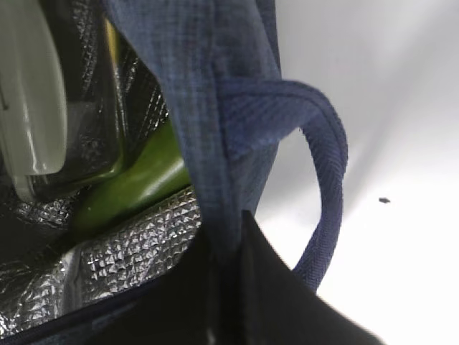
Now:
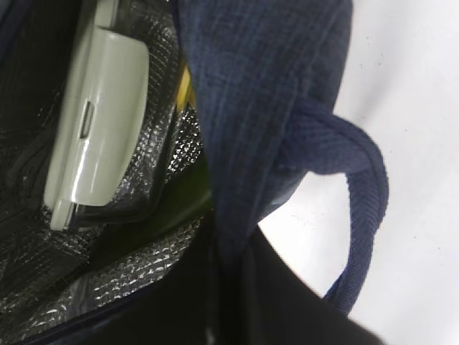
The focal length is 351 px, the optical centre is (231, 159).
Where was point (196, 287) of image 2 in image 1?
on the gripper
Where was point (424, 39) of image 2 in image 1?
out of view
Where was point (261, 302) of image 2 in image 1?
on the gripper
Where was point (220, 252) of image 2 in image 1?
on the gripper
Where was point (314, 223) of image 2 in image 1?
out of view
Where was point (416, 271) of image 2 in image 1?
out of view
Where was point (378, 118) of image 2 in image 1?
out of view
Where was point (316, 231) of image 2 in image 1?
out of view
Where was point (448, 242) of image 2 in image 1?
out of view
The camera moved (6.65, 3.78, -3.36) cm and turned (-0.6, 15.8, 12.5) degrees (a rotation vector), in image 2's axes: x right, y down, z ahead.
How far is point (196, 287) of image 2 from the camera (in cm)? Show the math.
Same point in image 1: it moves with the camera, so can't triangulate
Estimated depth ≈ 7.5 cm
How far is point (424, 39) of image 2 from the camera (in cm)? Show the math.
Same point in image 1: out of view, so can't triangulate
Estimated depth ≈ 25.8 cm
